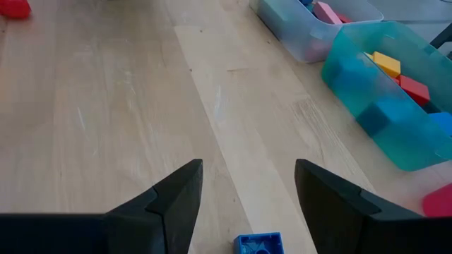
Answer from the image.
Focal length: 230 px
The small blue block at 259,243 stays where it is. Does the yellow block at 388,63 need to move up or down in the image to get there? Down.
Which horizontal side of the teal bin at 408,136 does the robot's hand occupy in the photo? Left.
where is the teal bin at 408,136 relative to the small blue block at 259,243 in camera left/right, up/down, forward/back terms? Right: 163 millimetres / up: 76 millimetres / forward: 67 millimetres.
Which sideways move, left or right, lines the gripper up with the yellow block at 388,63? Right.
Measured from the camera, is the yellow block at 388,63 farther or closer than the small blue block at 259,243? Farther.
